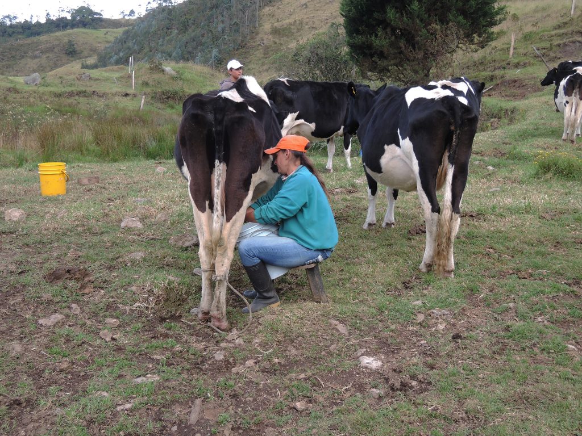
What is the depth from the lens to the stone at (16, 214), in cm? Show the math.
Edge pixels: (4, 215), (25, 213)
Real span across the view ≈ 31.4 cm
Span in pixels = √((25 - 4)² + (215 - 213)²) = 21 px
Focal length ≈ 490 px
Depth = focal length × real span / span in pixels = 490 × 31.4 / 21 = 732.7 cm
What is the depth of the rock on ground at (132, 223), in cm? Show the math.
Edge pixels: (120, 224), (142, 224)
Real span across the view ≈ 31.5 cm
Span in pixels = 142 - 120 = 22 px
Depth = focal length × real span / span in pixels = 490 × 31.5 / 22 = 701.6 cm
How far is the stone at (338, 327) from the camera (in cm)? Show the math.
Edge pixels: (329, 320), (348, 335)
Real span across the view ≈ 20.3 cm
Span in pixels = √((348 - 329)² + (335 - 320)²) = 24 px
Depth = focal length × real span / span in pixels = 490 × 20.3 / 24 = 414.5 cm
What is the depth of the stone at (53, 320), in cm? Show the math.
Edge pixels: (39, 324), (64, 315)
Real span across the view ≈ 23.1 cm
Span in pixels = √((64 - 39)² + (324 - 315)²) = 27 px
Depth = focal length × real span / span in pixels = 490 × 23.1 / 27 = 419.2 cm
